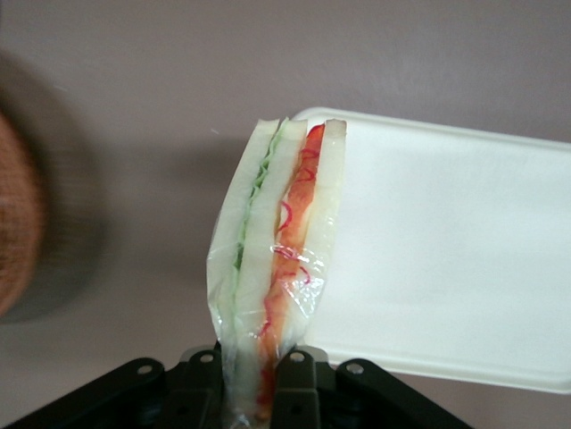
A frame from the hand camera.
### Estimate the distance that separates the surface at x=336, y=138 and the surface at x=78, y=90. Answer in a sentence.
The Euclidean distance from the surface at x=336, y=138 to the surface at x=78, y=90 measures 279 mm.

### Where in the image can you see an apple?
I can't answer that: there isn't an apple in the photo.

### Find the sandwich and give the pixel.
x=277, y=259

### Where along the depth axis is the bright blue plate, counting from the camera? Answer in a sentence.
I don't see any bright blue plate in this image.

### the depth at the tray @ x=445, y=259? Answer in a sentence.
The z-distance from the camera to the tray @ x=445, y=259 is 360 mm.

